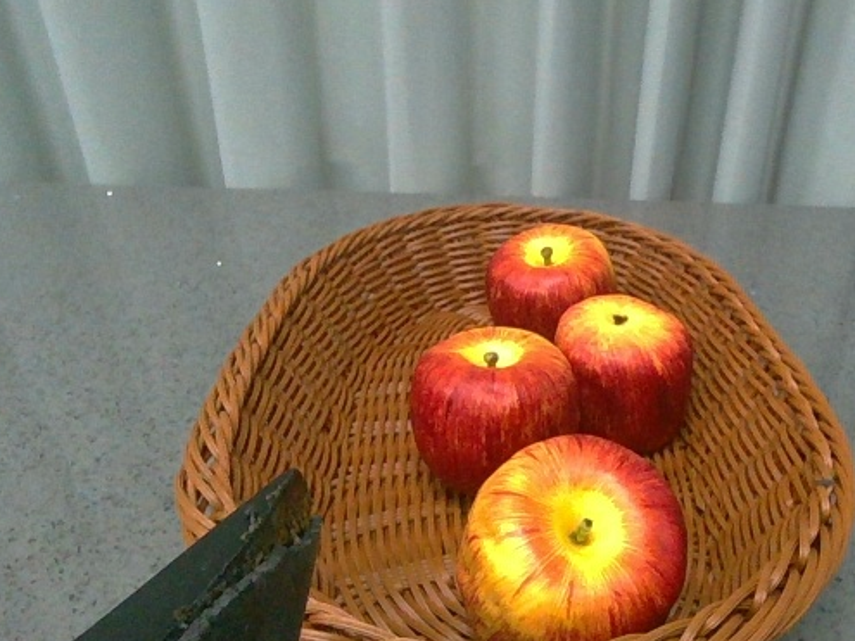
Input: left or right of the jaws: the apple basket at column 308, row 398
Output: left
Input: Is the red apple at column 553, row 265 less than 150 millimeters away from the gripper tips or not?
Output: no
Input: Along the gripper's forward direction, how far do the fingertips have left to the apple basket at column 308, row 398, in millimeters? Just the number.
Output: 186
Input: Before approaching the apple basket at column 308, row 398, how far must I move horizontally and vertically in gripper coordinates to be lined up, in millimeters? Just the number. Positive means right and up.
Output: -109, -117
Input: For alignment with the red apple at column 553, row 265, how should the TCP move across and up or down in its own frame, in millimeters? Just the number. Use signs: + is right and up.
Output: 7, -77
